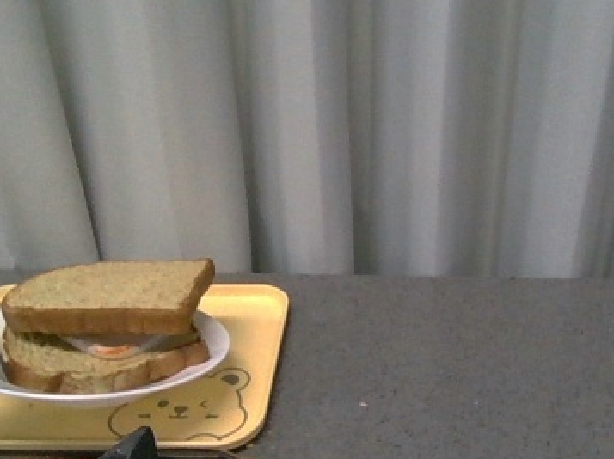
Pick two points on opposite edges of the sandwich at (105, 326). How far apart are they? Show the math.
True size ≈ 14.7 cm
Edges: (3, 330), (194, 324)
Apparent size = √((194 − 3)² + (330 − 324)²) = 191 px
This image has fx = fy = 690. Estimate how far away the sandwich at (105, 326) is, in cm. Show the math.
Distance from the camera = focal length × true size ÷ apparent size = 690 × 14.7 ÷ 191 = 53.1 cm
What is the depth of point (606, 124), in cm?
64.3
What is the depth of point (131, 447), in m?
0.092
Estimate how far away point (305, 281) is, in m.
0.720
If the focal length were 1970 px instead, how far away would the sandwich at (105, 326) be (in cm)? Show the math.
Distance from the camera = focal length × true size ÷ apparent size = 1970 × 14.7 ÷ 191 = 151.6 cm
